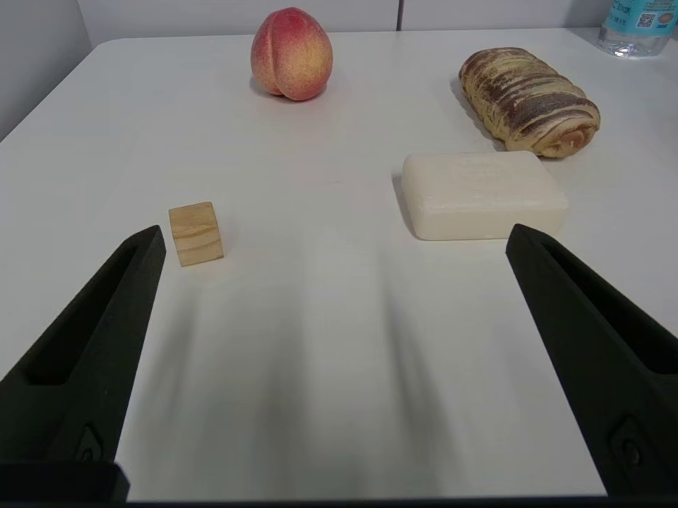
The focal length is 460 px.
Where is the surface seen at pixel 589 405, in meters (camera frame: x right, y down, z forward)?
(0.048, 0.029, 0.090)

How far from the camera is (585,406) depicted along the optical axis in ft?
0.300

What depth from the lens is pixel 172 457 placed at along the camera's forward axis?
0.571ft

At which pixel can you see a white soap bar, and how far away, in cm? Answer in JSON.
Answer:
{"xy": [480, 195], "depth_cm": 26.8}

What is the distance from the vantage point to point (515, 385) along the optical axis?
20.4cm

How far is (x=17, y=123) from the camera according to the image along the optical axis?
16.00 inches

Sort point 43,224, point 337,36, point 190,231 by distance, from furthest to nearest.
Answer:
point 337,36, point 43,224, point 190,231

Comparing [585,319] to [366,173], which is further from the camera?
[366,173]

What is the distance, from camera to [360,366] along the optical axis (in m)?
0.209

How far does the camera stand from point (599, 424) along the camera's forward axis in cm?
8.7

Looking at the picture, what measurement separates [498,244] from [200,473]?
20.2cm

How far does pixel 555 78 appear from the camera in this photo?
1.168 ft

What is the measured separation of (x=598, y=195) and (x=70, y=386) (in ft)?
1.095

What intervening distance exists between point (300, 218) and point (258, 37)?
0.204 metres

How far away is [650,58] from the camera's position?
1.682 feet

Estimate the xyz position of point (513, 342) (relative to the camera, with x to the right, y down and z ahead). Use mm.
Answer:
(82, 42, 222)

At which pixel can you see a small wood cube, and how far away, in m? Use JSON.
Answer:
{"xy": [196, 233], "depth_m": 0.243}

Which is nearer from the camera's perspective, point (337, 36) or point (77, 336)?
point (77, 336)

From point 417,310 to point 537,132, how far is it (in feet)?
0.582
